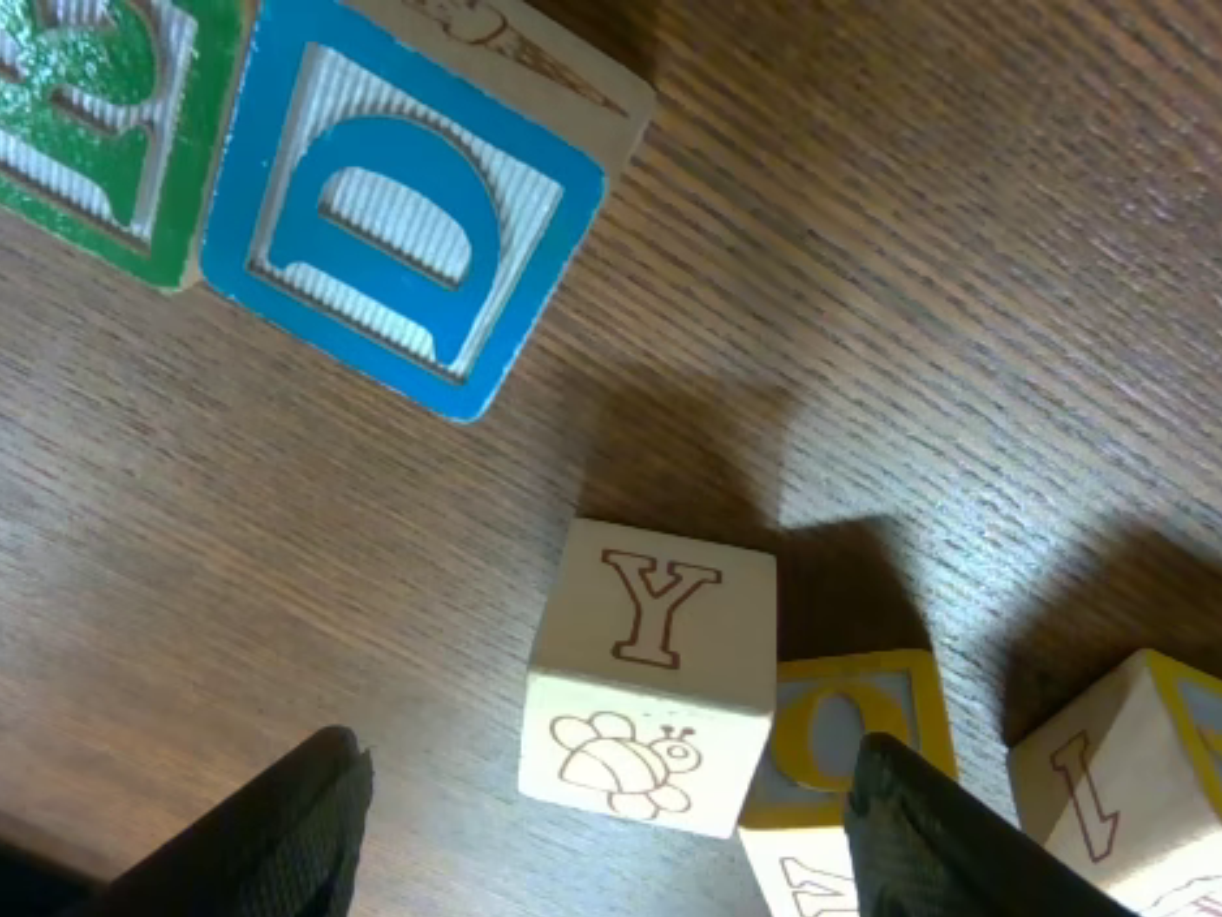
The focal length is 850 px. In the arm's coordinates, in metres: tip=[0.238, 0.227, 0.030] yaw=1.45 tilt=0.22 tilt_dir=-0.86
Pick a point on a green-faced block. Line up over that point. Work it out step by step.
Green-faced block: pixel (50, 100)
Going straight down, the gripper lands at: (614, 702)
Error right in the picture ~ -0.049 m
Error up in the picture ~ 0.068 m
Picture right, in the arm's axes = (cos(yaw), sin(yaw)) = (cos(1.45), sin(1.45)) = (0.121, 0.993)
Picture up, in the arm's axes = (-sin(yaw), cos(yaw)) = (-0.993, 0.121)
Move = error right * picture right + error up * picture up = -0.049 * (0.121, 0.993) + 0.068 * (-0.993, 0.121) = (-0.073, -0.040) m
New position = tip + move = (0.238, 0.227) + (-0.073, -0.040) = (0.165, 0.187) m
Length of the move = sqrt((-0.073)**2 + (-0.040)**2) = 0.083 m
Lined up already (within 0.02 m)? 0.083 >= 0.02, so no
